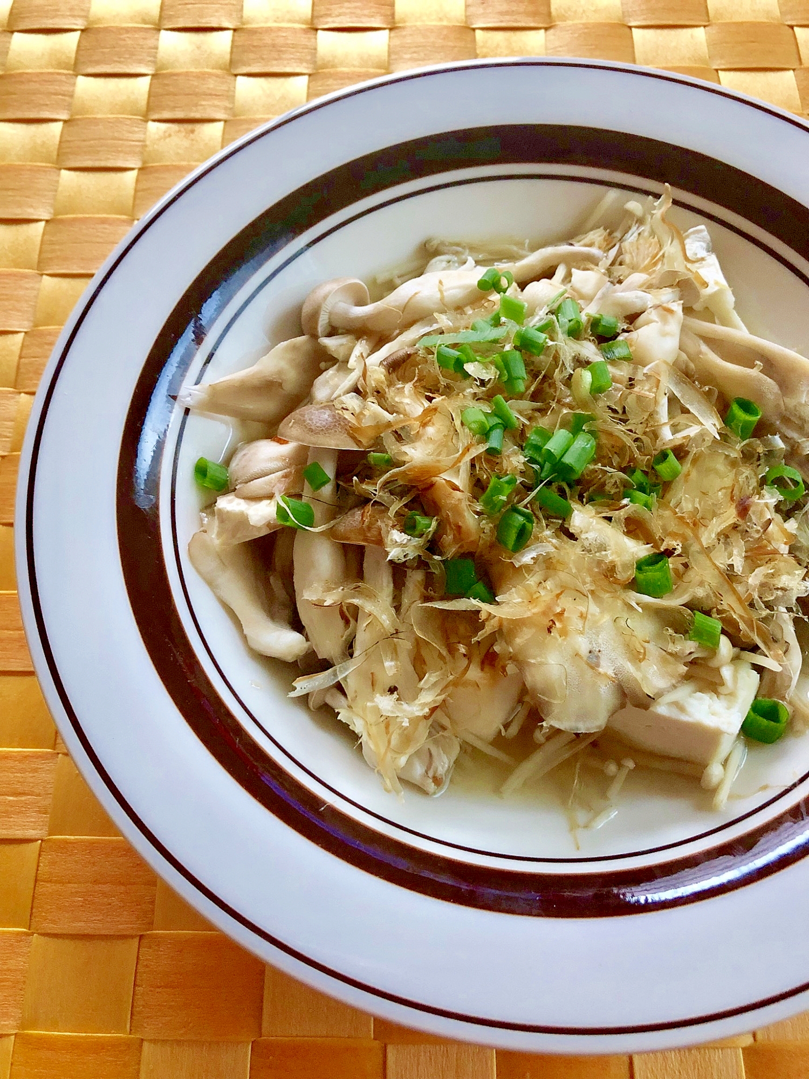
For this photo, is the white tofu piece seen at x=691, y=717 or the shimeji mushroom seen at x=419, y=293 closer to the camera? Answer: the white tofu piece
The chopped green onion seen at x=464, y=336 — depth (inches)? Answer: around 8.5 in
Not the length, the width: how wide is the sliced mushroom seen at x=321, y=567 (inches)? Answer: around 0.4 in
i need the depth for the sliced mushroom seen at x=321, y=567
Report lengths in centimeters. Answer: around 21.4 cm
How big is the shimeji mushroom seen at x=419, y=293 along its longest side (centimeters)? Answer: around 7.1 cm
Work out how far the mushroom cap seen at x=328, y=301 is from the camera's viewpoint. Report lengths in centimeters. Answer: around 23.1 cm
